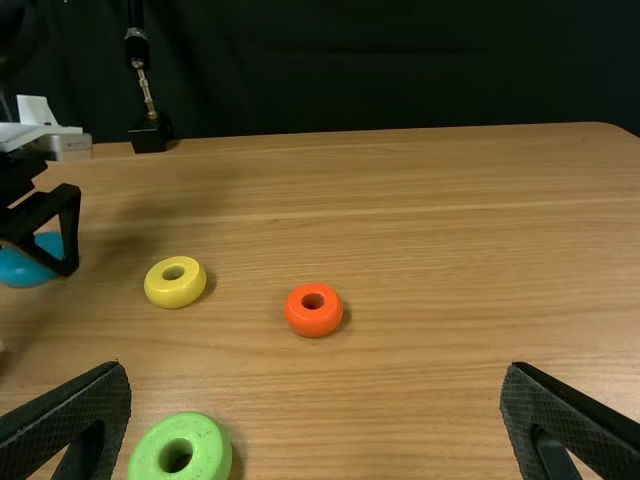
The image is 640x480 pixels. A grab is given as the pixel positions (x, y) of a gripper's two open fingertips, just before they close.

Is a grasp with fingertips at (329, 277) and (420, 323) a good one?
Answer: No

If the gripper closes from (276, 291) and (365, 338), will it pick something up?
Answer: Yes

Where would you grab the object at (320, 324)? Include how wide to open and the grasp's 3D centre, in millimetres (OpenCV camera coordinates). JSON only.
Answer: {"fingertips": [[271, 319], [357, 314]], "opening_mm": 65, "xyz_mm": [1, 57, 294]}

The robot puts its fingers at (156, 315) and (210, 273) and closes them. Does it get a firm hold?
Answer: Yes

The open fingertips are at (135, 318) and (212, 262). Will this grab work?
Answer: Yes

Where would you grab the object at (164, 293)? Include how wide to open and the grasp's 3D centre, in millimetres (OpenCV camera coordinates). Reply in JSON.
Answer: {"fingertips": [[134, 303], [219, 274]], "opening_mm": 71, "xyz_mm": [-113, 39, 325]}

